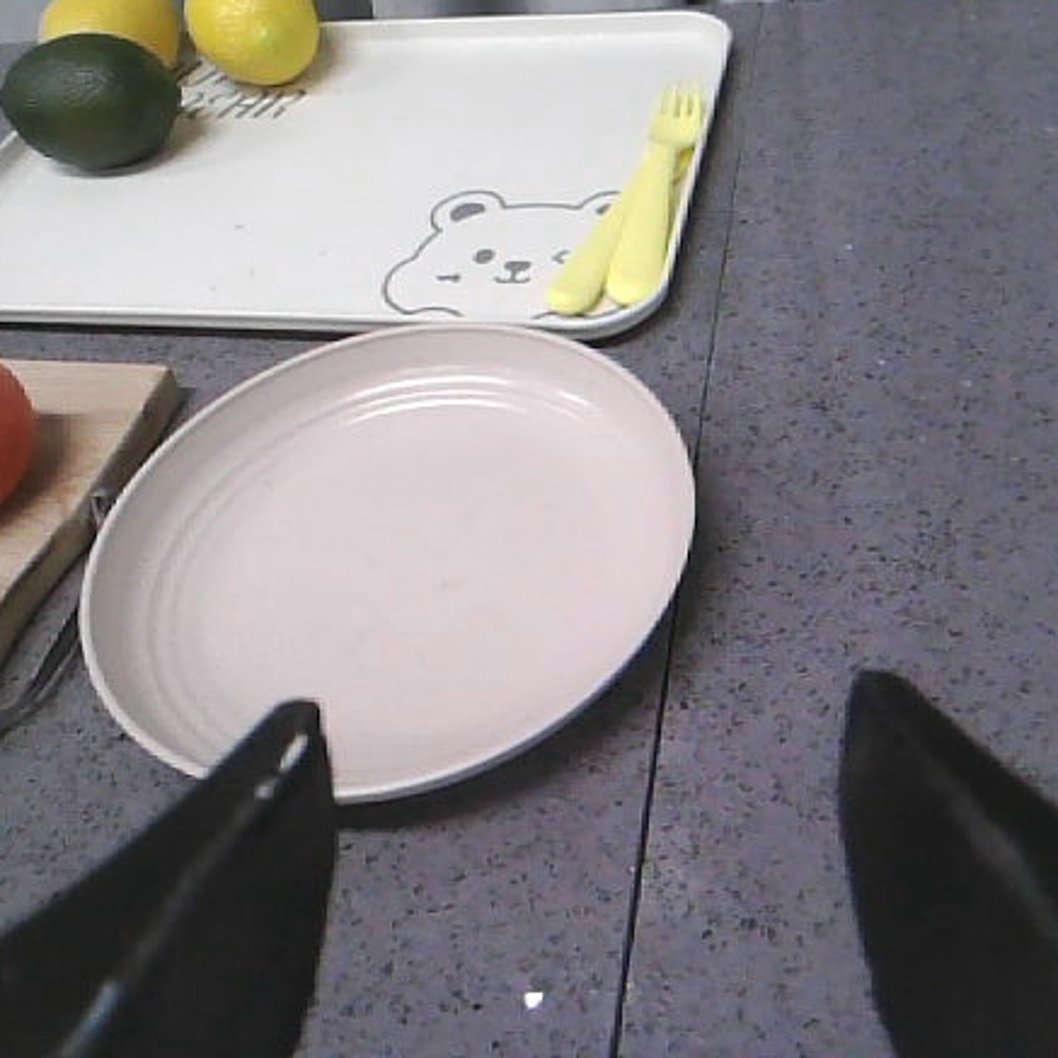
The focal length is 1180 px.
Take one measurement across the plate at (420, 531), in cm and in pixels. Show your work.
Physical size ≈ 19.1 cm
Opposite edges: (107, 704), (672, 421)
Size in pixels = √((672 − 107)² + (704 − 421)²) = 632 px
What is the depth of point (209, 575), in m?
0.40
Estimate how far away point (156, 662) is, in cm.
37.0
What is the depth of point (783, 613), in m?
0.36
